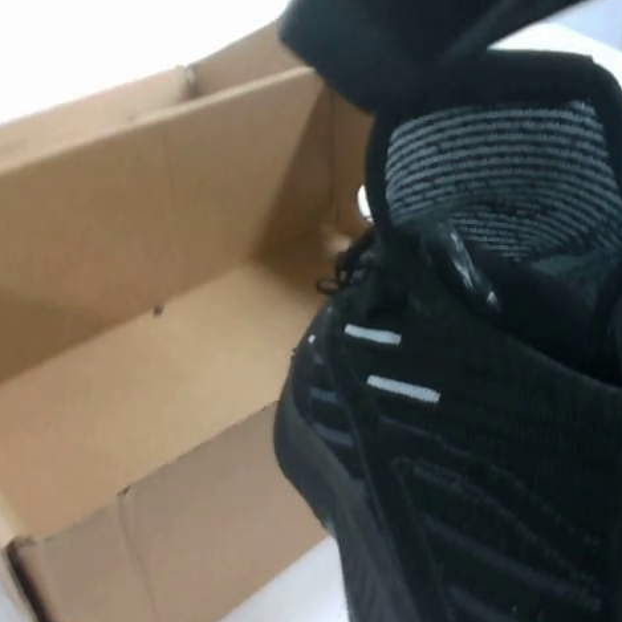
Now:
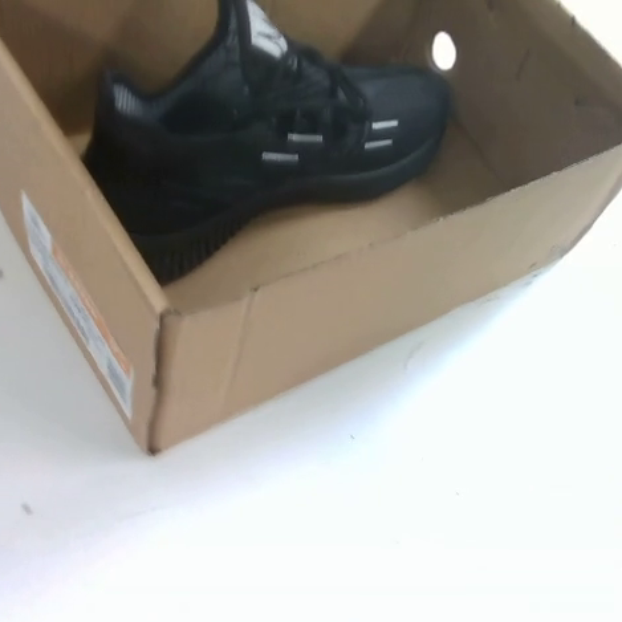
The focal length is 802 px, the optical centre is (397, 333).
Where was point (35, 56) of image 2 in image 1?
out of view
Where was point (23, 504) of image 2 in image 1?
out of view
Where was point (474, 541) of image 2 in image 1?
out of view
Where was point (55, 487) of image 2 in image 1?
out of view
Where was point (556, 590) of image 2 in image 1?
out of view
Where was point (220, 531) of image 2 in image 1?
out of view
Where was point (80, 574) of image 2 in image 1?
out of view
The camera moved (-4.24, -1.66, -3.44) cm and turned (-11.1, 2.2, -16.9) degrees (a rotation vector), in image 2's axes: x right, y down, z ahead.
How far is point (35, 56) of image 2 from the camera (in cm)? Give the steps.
Same point in image 1: out of view, so can't triangulate
Depth by eye: about 42.2 cm
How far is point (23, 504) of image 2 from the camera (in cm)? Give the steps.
Same point in image 1: out of view, so can't triangulate
Depth by eye: about 37.1 cm
